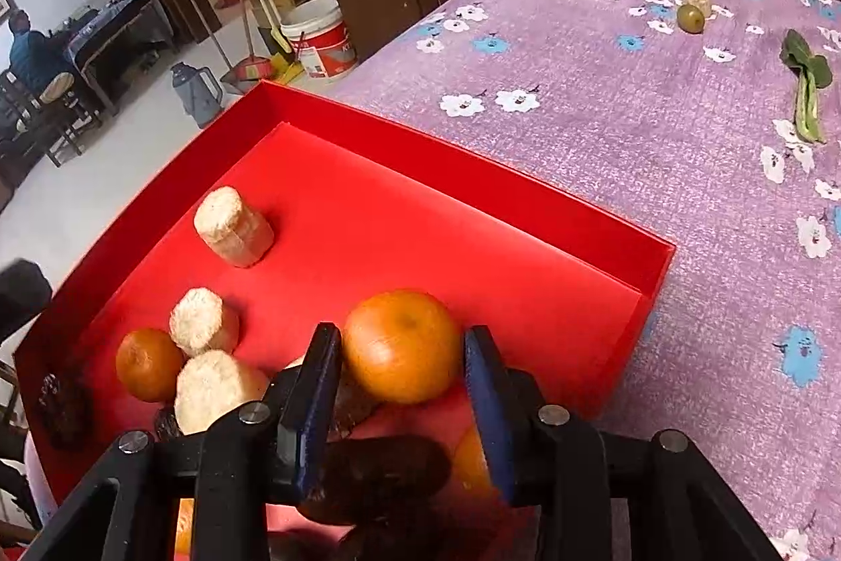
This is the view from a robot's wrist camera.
Question: Estimate the orange at (399, 339)'s real width, not how big it looks in the image. Use centimetres. Reply in plain English.
Answer: From the image, the width of the orange at (399, 339) is estimated at 3.4 cm.

Question: Estimate how far from the lens the red tray at (370, 203) is. Use centimetres. Reply in plain English.
Answer: The distance between the lens and the red tray at (370, 203) is 19.7 cm.

Question: please estimate depth for the orange at (399, 339)
Use centimetres. Reply in plain English.
Answer: From the viewpoint of this photo, the orange at (399, 339) is 10.8 cm away.

